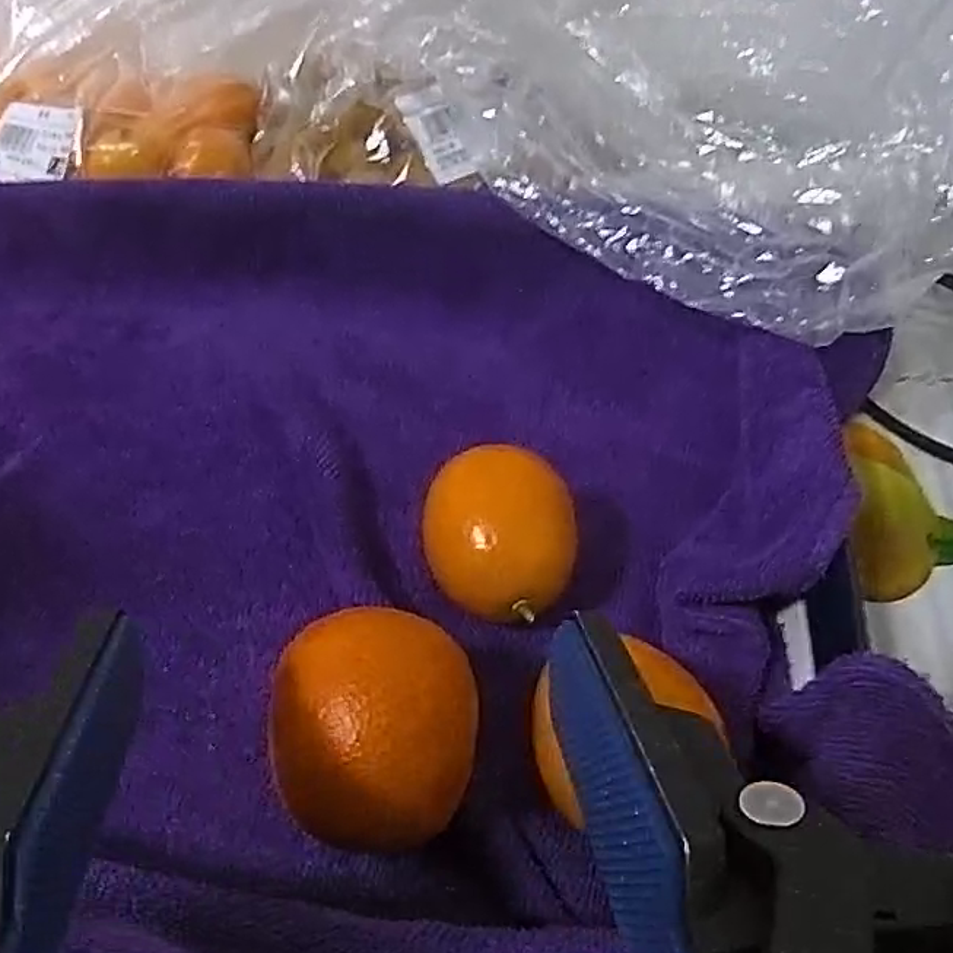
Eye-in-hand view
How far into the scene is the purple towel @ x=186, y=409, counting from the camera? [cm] 23.9 cm.
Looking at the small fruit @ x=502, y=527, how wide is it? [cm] 3.0 cm.
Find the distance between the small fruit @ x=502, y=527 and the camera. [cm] 16.8 cm.
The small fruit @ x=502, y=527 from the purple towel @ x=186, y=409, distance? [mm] 104 mm.
